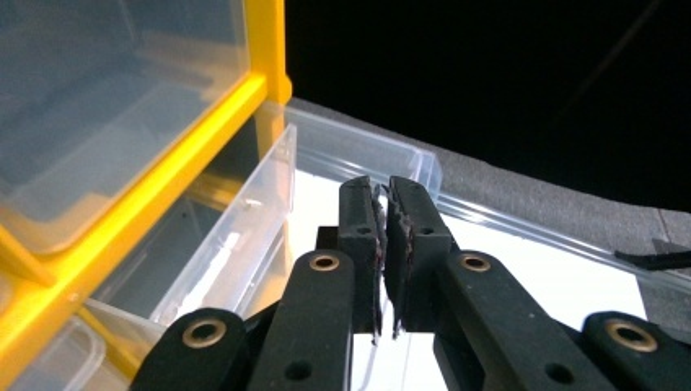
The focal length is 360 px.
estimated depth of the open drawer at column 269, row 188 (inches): 7.1
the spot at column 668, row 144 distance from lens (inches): 40.5
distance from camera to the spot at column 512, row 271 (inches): 14.6
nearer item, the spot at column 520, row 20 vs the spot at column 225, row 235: spot at column 225, row 235
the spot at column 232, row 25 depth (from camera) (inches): 6.0
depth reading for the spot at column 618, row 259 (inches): 46.7
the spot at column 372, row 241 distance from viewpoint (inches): 3.2
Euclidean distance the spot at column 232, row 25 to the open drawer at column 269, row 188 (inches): 3.0
